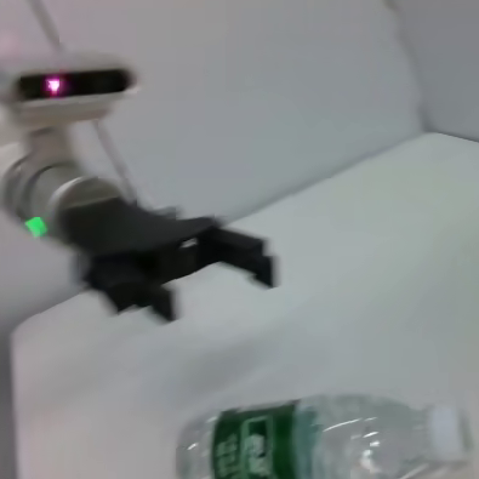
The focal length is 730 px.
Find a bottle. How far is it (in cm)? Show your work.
Location: (315, 449)
Opposite edges: (176, 460), (469, 437)
Size in pixels = sqrt((469 - 176)^2 + (460 - 437)^2) = 294 px
True size ≈ 18.0 cm
Depth = focal length * true size / size in pixels = 730 * 18.0 / 294 = 44.7 cm
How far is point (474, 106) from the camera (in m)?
0.898
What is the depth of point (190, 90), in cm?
87.6
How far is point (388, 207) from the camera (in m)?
0.829
